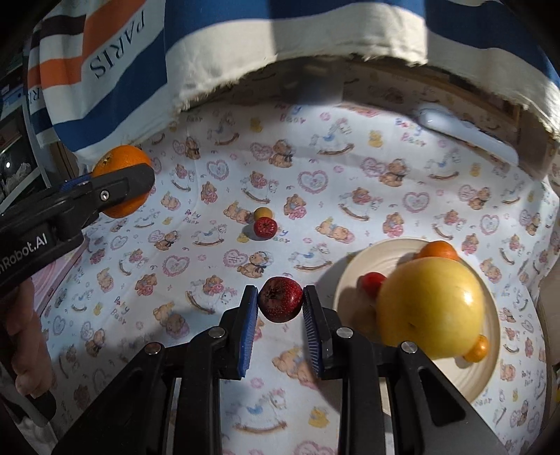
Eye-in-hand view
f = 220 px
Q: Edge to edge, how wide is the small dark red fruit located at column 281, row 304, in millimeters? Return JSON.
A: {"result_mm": 23}
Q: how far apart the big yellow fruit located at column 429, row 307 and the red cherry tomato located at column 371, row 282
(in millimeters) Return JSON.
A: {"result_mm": 85}
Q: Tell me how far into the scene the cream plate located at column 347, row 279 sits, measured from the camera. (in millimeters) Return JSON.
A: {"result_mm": 185}
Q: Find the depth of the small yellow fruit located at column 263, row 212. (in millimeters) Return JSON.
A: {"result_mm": 267}
